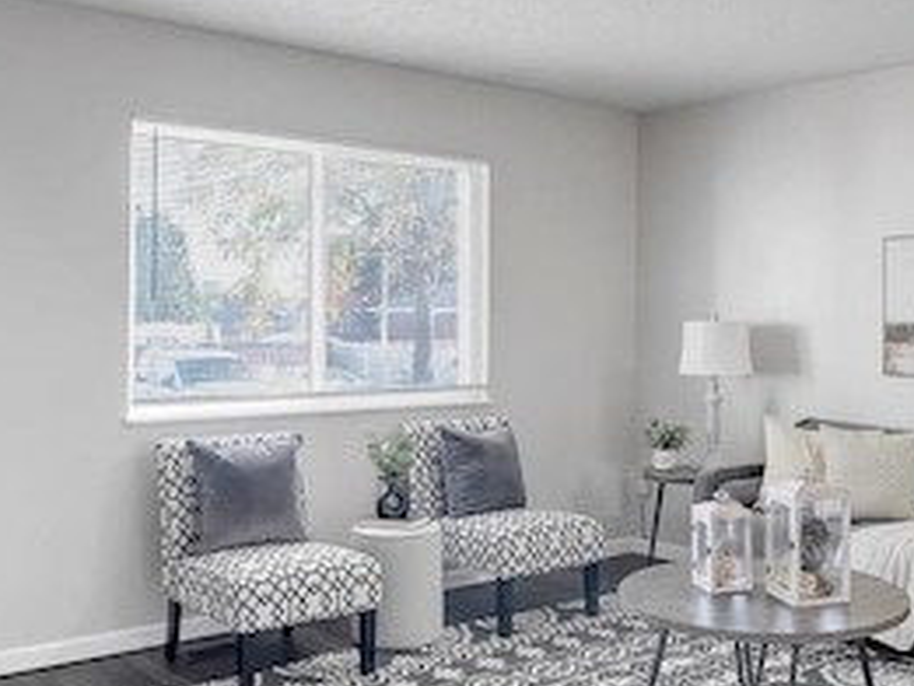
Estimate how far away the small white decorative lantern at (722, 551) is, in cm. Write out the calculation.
Opposite edges: (722, 497), (722, 594)
True span ≈ 29.1 cm
Span in the image = 594 - 497 = 97 px
Focal length ≈ 1120 px
Depth = focal length · true span / span in the image = 1120 · 29.1 / 97 = 336.0 cm
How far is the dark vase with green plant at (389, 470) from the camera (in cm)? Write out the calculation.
Opposite edges: (388, 434), (399, 520)
True span ≈ 35.6 cm
Span in the image = √((399 - 388)² + (520 - 434)²) = 87 px
Depth = focal length · true span / span in the image = 1120 · 35.6 / 87 = 458.3 cm
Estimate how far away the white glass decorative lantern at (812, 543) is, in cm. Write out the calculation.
Opposite edges: (806, 482), (806, 606)
True span ≈ 35.8 cm
Span in the image = 606 - 482 = 124 px
Depth = focal length · true span / span in the image = 1120 · 35.8 / 124 = 323.4 cm
